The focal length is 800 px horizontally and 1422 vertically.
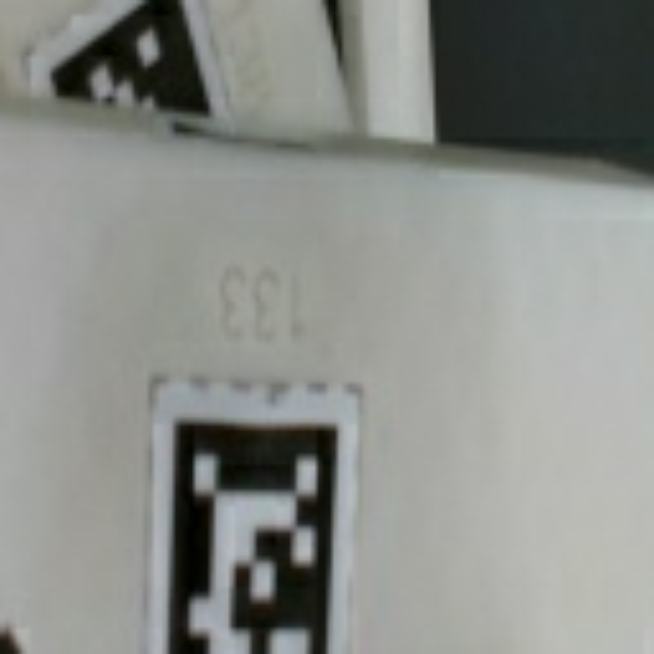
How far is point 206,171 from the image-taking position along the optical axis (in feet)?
0.299

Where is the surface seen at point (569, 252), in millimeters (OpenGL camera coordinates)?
(31, 5, -102)

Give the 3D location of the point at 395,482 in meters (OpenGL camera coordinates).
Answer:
(0.009, -0.011, -0.100)

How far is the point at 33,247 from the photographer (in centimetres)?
8.8

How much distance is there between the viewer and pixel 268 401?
3.76 inches

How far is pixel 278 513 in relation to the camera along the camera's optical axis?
0.097 metres

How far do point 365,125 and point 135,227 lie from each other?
0.510 feet

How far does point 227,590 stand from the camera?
3.83 inches

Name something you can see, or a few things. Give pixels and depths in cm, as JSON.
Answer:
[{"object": "tilted white tagged panel", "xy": [130, 12], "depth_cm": 11.7}]

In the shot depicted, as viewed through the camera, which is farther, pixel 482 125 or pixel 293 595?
pixel 482 125

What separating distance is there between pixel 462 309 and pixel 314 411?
0.065 ft

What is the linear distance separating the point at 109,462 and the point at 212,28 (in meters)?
0.044

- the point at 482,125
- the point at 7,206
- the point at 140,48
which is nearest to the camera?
the point at 7,206

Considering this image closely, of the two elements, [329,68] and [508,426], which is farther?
[329,68]

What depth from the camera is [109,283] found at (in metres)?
0.090

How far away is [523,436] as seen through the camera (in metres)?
0.103

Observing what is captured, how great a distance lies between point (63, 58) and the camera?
0.116 meters

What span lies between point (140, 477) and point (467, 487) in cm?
4.0
